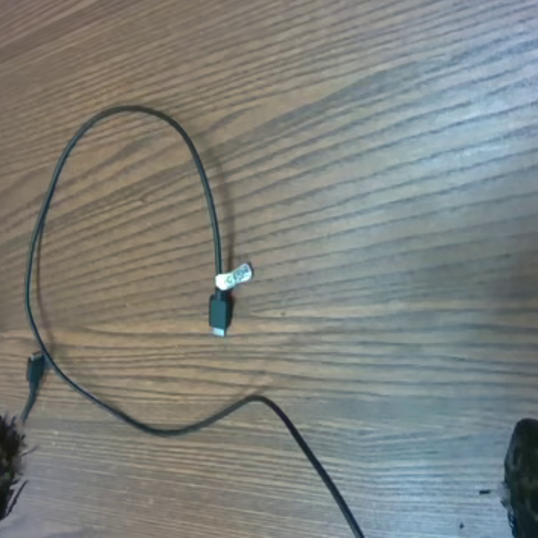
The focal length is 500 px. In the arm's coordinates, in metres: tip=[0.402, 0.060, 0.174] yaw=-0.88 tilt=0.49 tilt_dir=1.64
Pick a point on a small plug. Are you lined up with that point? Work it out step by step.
Small plug: at (220, 301)
Going straight down, the gripper lands at: (409, 281)
Gap right in the picture ≈ -0.110 m
Gap up in the picture ≈ -0.020 m
Picture right, in the arm's axes = (cos(yaw), sin(yaw)) = (cos(-0.88), sin(-0.88)) = (0.637, -0.771)
Picture up, in the arm's axes = (-sin(yaw), cos(yaw)) = (0.771, 0.637)
Move = gap right × picture right + gap up × picture up = -0.110 × (0.637, -0.771) + (-0.020) × (0.771, 0.637) = (-0.085, 0.072) m
New position = tip + move = (0.402, 0.060) + (-0.085, 0.072) = (0.317, 0.132) m
Distance to move = √((-0.085)² + 0.072²) = 0.111 m
Lined up (within 0.02 m)? 0.111 ≥ 0.02, so no
